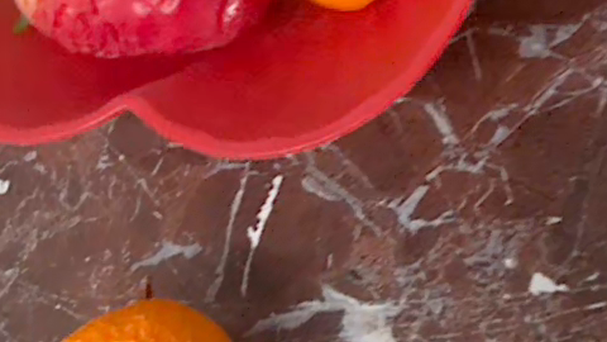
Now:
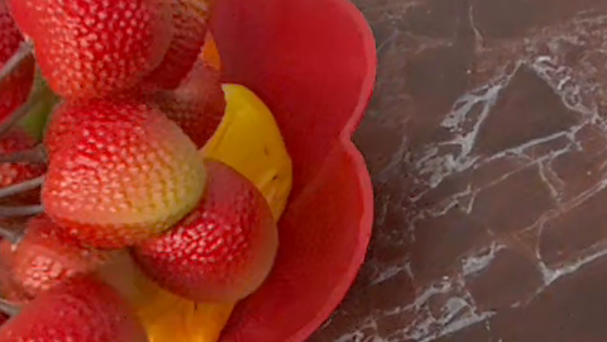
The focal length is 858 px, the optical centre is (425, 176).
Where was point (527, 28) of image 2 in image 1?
out of view
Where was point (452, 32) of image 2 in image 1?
out of view
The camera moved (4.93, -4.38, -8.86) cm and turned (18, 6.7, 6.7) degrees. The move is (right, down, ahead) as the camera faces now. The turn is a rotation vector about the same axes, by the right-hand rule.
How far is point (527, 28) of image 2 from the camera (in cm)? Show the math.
Match in image 1: out of view, so can't triangulate
Depth by eye ≈ 38.2 cm
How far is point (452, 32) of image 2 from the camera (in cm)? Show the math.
Match in image 1: out of view, so can't triangulate
Depth by eye ≈ 39.1 cm
